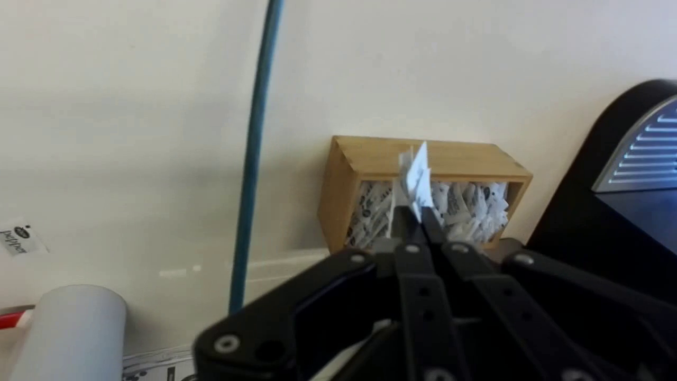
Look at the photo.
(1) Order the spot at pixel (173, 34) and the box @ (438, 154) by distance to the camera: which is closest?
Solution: the spot at pixel (173, 34)
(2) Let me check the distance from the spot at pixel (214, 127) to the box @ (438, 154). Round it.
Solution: 20 cm
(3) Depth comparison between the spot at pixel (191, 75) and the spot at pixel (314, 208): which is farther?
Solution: the spot at pixel (314, 208)
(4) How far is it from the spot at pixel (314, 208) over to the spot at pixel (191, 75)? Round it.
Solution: 16 cm
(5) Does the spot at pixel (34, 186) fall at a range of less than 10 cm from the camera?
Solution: no
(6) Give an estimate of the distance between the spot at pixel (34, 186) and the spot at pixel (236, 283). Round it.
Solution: 18 cm
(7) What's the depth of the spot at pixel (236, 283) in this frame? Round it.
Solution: 24 cm
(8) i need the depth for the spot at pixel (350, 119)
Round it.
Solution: 33 cm
